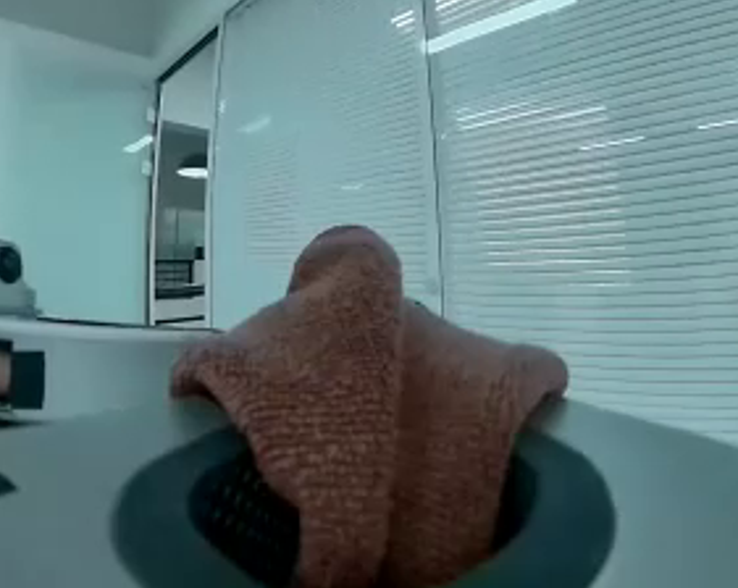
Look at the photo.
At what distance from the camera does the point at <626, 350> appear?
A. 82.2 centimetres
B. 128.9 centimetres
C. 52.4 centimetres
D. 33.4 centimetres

A

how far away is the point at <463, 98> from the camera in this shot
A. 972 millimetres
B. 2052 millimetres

A

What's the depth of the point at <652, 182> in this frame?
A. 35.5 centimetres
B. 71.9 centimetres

B

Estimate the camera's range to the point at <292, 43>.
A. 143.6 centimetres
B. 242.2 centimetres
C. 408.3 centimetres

A

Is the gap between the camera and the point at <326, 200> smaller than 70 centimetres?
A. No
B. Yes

A

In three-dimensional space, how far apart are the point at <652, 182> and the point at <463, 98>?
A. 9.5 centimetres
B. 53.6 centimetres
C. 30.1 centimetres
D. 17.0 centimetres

B

